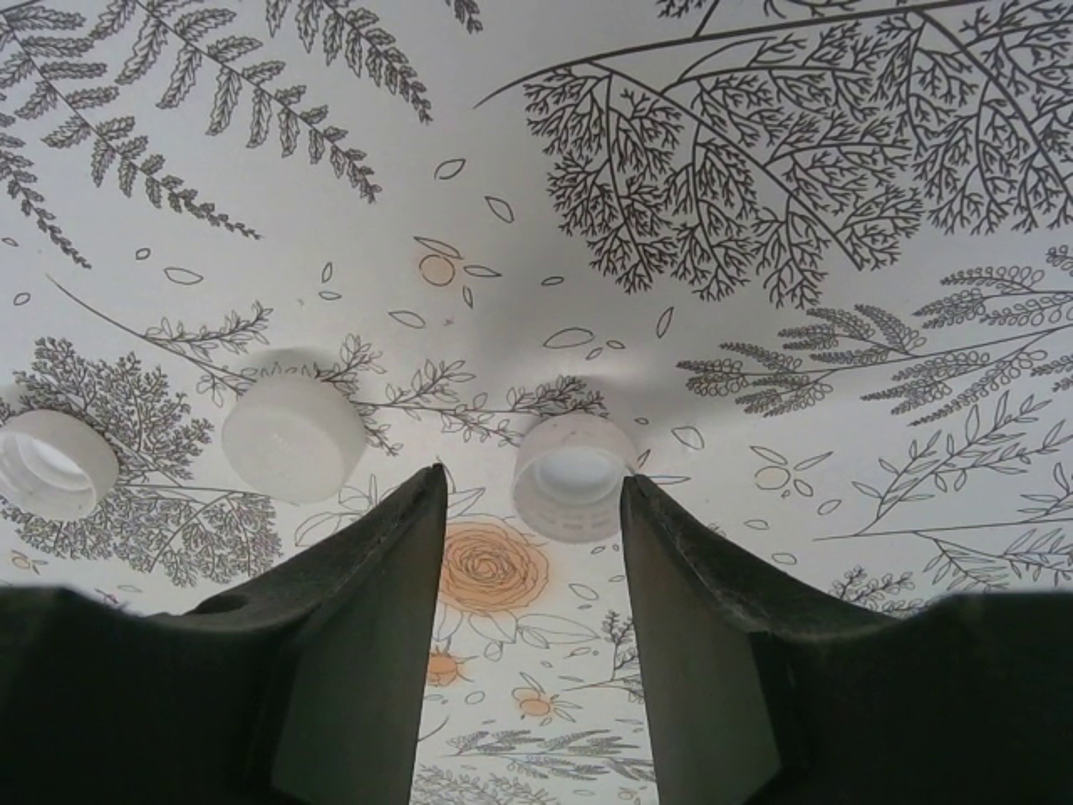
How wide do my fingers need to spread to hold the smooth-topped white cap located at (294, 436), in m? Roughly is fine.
The span of the smooth-topped white cap located at (294, 436) from edge to edge is 0.03 m.
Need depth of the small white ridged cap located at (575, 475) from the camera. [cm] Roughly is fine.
The small white ridged cap located at (575, 475) is at a depth of 16 cm.
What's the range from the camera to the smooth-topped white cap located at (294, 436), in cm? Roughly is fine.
Relative to the camera, the smooth-topped white cap located at (294, 436) sits at a depth of 15 cm.
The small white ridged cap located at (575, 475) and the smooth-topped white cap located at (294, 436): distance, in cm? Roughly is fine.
The actual distance between the small white ridged cap located at (575, 475) and the smooth-topped white cap located at (294, 436) is close to 7 cm.
